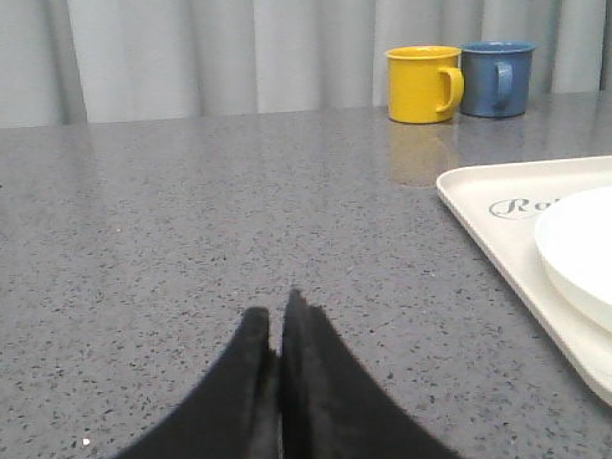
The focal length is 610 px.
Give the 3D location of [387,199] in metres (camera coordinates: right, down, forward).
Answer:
(0.058, -0.021, 0.435)

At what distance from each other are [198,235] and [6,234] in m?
0.14

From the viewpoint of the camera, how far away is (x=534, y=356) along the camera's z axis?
0.856 feet

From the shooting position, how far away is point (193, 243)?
38.3 cm

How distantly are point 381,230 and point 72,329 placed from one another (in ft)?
0.62

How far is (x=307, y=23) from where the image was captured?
26.48 inches

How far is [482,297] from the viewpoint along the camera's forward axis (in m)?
0.30

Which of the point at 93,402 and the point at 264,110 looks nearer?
the point at 93,402

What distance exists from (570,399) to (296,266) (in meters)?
0.16

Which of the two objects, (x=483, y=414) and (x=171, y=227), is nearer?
(x=483, y=414)

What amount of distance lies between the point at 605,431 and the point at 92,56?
0.62 meters

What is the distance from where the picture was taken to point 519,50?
0.61m

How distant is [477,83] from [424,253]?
0.34 metres

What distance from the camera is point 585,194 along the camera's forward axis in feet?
1.20

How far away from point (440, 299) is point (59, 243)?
24.5cm

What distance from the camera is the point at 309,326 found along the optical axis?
4.25 inches

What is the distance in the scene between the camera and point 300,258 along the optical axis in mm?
356

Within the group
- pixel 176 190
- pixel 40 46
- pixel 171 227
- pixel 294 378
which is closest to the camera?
pixel 294 378

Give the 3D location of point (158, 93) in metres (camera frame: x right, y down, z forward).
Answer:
(-0.168, -0.154, 0.686)

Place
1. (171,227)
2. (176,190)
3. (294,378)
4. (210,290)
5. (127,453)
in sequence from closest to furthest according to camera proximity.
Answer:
(127,453)
(294,378)
(210,290)
(171,227)
(176,190)

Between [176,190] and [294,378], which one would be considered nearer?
[294,378]

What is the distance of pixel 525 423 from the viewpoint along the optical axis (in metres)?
0.23

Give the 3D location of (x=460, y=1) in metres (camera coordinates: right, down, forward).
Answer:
(0.175, -0.257, 0.692)
